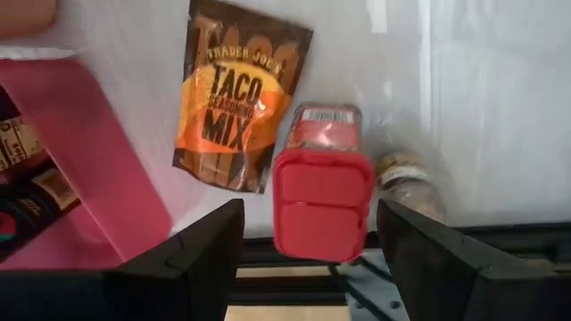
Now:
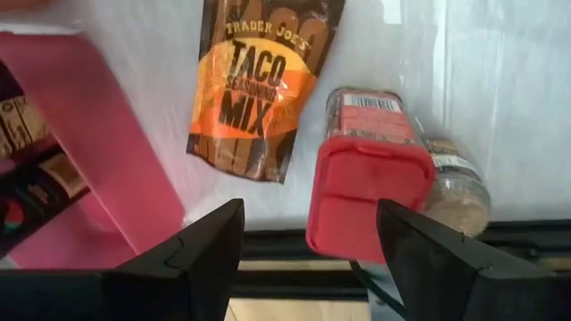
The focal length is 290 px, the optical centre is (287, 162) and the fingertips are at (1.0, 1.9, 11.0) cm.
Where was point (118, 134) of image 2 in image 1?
[108, 150]
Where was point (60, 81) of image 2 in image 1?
[54, 102]
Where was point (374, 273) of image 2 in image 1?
[351, 276]
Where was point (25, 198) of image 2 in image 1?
[18, 211]
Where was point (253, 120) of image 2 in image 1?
[234, 136]
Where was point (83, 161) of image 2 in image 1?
[74, 176]
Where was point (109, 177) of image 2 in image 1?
[99, 190]
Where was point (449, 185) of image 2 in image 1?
[408, 194]
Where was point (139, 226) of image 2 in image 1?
[128, 237]
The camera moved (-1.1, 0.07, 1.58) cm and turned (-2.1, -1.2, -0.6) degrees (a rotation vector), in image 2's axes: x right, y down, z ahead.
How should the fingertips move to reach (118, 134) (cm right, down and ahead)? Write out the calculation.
In image 1: (108, 150)
Lens distortion: small
Without the rotation = (108, 150) rotated by (2.1, 1.2, 0.6) degrees = (116, 138)
Disparity in y = 138 − 134 = 4 px, too small to triangulate
Depth by eye ≈ 20.3 cm
Right of the camera ≈ -12.0 cm
Down from the camera ≈ -2.0 cm
From the fingertips = (right, down, depth) − fingertips = (-12.0, -2.0, 20.3) − (1.0, 1.9, 11.0) = (-13.0, -3.9, 9.3) cm
Is that point where the fingertips would close? no
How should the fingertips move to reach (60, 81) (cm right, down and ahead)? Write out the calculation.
In image 1: (54, 102)
Lens distortion: small
Without the rotation = (54, 102) rotated by (2.1, 1.2, 0.6) degrees = (63, 90)
Disparity in y = 90 − 81 = 9 px, too small to triangulate
Depth by eye ≈ 16.5 cm
Right of the camera ≈ -13.1 cm
Down from the camera ≈ -4.7 cm
From the fingertips = (right, down, depth) − fingertips = (-13.1, -4.7, 16.5) − (1.0, 1.9, 11.0) = (-14.1, -6.6, 5.5) cm
Is that point where the fingertips would close? no
